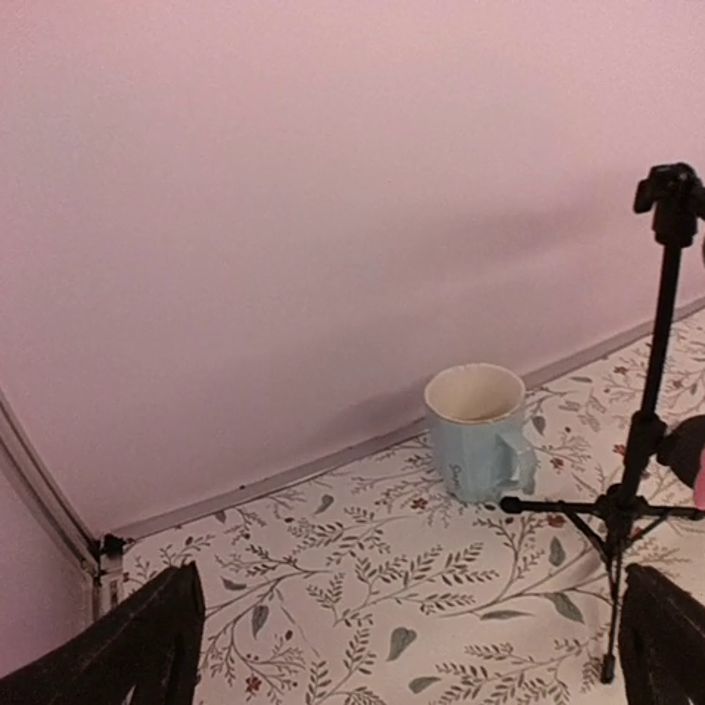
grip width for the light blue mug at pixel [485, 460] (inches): 3.0
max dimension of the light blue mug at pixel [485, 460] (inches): 5.0
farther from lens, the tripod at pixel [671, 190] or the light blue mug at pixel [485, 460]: light blue mug
